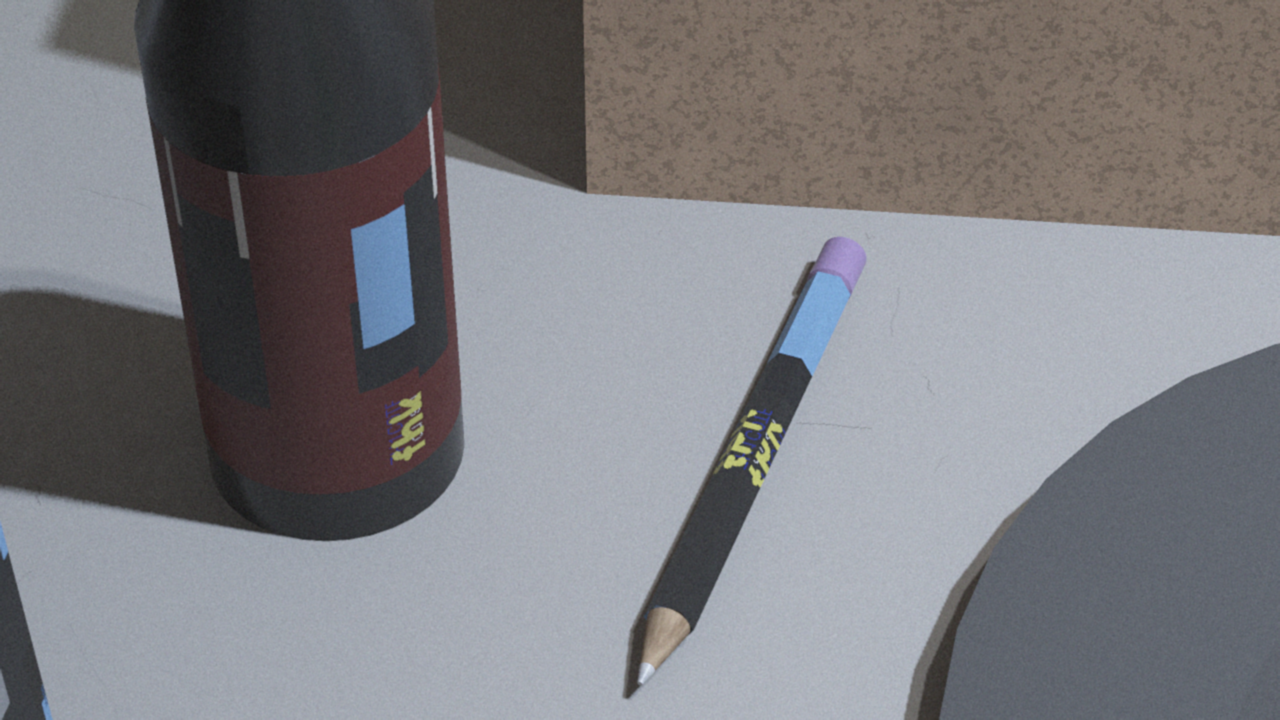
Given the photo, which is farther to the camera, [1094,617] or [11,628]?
[1094,617]

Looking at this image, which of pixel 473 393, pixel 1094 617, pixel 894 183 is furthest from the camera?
pixel 894 183

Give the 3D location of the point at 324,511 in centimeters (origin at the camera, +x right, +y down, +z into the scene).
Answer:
(-6.7, 3.2, 53.7)

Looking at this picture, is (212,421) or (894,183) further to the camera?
(894,183)

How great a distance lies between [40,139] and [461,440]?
15.8 centimetres

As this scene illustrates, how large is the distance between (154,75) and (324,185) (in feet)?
0.122

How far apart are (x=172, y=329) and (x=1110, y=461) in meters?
0.217

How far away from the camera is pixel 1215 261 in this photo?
0.608 metres

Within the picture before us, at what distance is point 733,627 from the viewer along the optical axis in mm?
527

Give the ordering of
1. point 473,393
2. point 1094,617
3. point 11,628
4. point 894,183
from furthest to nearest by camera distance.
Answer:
point 894,183 → point 473,393 → point 1094,617 → point 11,628

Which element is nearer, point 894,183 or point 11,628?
point 11,628

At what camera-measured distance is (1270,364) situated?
1.842 ft

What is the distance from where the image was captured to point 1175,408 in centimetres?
55.2

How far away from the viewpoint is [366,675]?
0.518m

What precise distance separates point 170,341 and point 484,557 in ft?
0.331

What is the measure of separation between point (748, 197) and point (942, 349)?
0.221ft

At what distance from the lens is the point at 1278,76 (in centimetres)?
58.1

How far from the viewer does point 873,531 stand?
21.49 inches

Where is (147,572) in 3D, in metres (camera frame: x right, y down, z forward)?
(-0.104, 0.045, 0.538)

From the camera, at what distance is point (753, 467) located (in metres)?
0.546

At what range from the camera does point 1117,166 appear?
604 mm

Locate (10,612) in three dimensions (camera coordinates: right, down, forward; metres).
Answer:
(-0.110, 0.044, 0.444)

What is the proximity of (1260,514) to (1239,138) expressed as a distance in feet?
0.340
